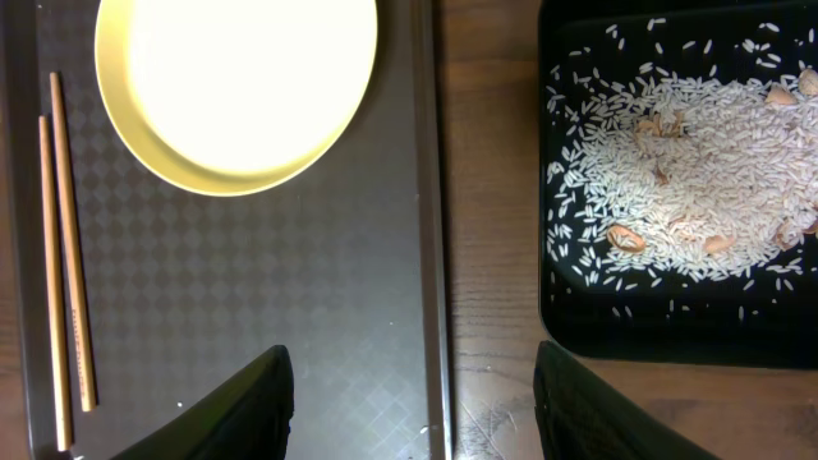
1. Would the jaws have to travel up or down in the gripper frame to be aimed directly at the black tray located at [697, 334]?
In gripper coordinates, the vertical direction toward the black tray located at [697, 334] is down.
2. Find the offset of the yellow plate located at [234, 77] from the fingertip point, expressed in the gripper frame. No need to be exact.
That's 110 millimeters left, 49 millimeters up and 207 millimeters forward.
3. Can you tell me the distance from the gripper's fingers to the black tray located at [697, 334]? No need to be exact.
About 201 millimeters.
